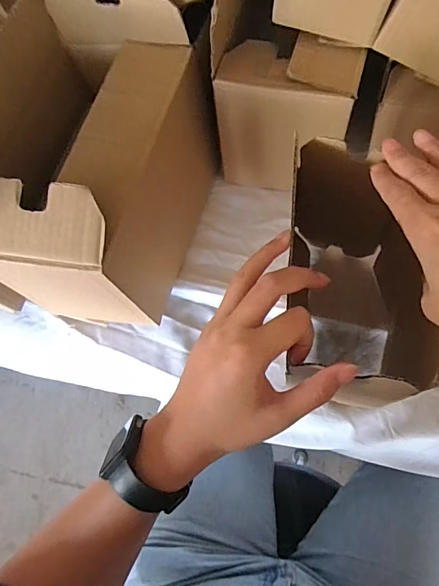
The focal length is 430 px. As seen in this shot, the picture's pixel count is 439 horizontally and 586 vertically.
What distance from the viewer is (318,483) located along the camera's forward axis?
58.7cm

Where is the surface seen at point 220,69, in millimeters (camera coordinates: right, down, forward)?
(2, -206, 408)

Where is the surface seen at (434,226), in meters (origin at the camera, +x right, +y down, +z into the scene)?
(0.122, -0.037, 0.238)

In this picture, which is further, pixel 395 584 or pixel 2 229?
pixel 395 584

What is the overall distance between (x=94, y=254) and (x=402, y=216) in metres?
0.225

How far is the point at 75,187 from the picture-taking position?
1.139 ft

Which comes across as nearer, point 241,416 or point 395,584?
point 241,416

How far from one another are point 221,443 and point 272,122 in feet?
1.053

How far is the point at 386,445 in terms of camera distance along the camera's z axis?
0.453 m

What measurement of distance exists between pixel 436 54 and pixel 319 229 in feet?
0.654

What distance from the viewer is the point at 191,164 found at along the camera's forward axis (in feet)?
1.552

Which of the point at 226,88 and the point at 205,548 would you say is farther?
the point at 205,548

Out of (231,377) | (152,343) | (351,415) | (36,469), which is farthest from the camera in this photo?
(36,469)

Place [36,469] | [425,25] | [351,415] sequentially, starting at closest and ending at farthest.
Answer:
[425,25]
[351,415]
[36,469]

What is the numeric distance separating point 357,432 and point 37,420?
0.898 m

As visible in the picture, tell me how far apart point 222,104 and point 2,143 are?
0.201 meters

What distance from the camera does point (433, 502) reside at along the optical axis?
0.491 meters

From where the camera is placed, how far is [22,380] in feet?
3.677

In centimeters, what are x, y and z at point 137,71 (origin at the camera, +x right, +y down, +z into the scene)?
(-7.2, -19.8, 40.2)

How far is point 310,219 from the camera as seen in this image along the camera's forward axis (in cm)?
50.3

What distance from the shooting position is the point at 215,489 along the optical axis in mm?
519

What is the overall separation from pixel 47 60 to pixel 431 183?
1.164ft

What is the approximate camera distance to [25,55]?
1.280 feet
